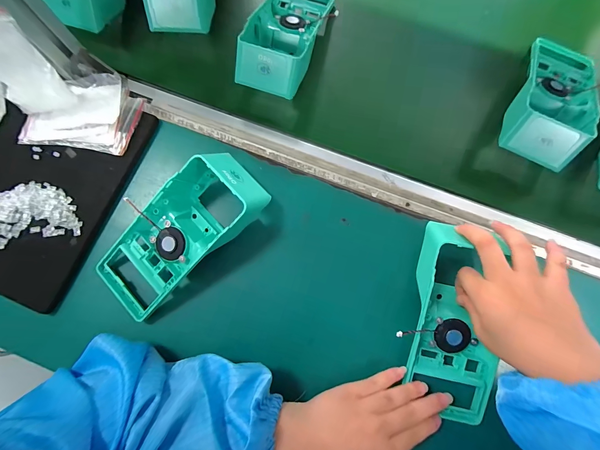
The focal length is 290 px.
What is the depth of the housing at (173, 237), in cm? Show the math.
Edge pixels: (106, 286), (240, 164)
Actual size ≈ 18.8 cm
Apparent size = √((240 - 106)² + (286 - 164)²) = 181 px
Depth = focal length · actual size / apparent size = 290 · 18.8 / 181 = 30.1 cm
